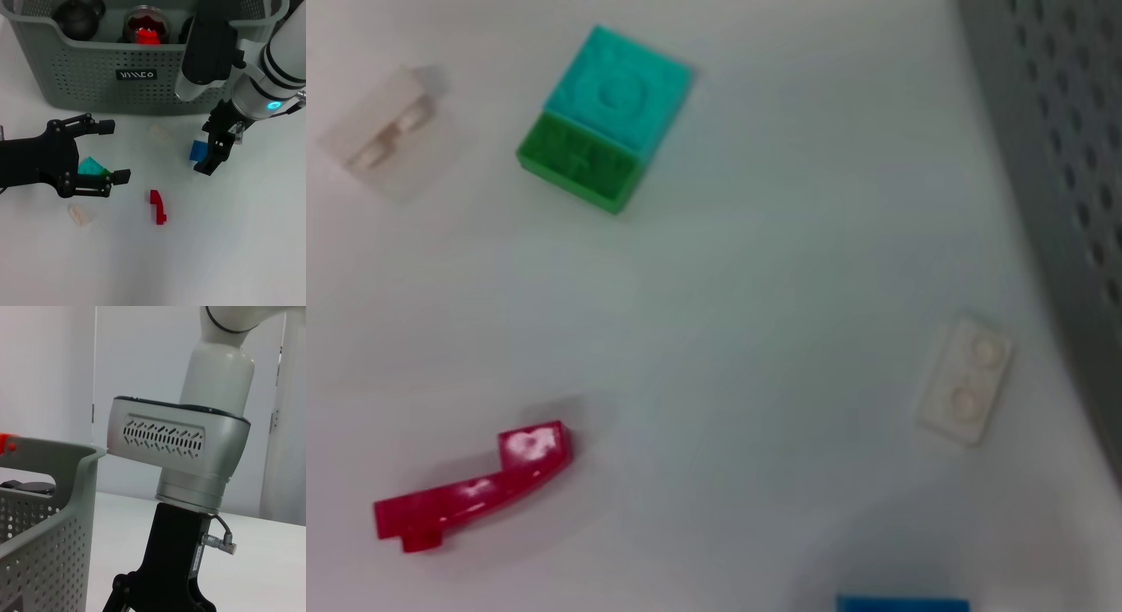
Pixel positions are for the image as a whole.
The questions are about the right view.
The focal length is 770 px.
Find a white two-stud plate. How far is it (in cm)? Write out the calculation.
Location: (964, 382)
Endpoints: (934, 368), (999, 392)
Apparent size = √((999 − 934)² + (392 − 368)²) = 69 px
True size ≈ 1.8 cm
Distance from the camera = focal length × true size / apparent size = 770 × 1.8 / 69 = 20.1 cm
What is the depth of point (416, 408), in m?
0.211
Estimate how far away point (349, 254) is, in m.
0.223
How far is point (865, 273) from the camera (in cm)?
22.8
